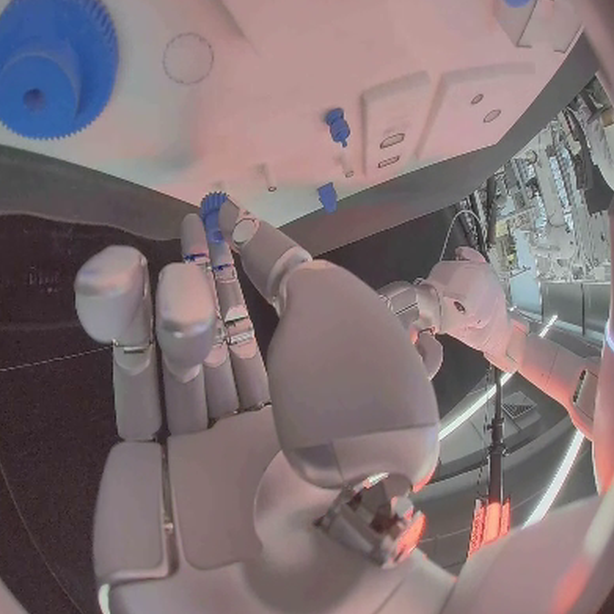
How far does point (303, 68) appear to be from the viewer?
85mm

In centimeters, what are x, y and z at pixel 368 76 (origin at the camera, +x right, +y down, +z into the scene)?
(4.3, -11.3, 9.9)

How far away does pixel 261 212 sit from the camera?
0.25 metres

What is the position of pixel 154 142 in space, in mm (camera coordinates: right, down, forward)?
(-90, -80, 90)

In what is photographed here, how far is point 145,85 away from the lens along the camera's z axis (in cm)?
5.6

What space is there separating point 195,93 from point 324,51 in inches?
2.74

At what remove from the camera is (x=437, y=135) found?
168 mm

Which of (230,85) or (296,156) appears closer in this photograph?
(230,85)

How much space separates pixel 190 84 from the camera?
0.07 metres

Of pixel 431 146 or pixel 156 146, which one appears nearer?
pixel 156 146

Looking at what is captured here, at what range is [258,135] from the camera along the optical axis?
125 millimetres

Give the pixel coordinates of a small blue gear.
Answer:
(214, 208)

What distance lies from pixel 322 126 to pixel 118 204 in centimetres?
17.8

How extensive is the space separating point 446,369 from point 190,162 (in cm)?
151.3

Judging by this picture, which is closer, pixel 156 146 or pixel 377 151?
pixel 156 146

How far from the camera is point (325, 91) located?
0.345 feet

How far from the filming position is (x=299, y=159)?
6.69 inches

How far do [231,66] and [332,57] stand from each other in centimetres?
5.4
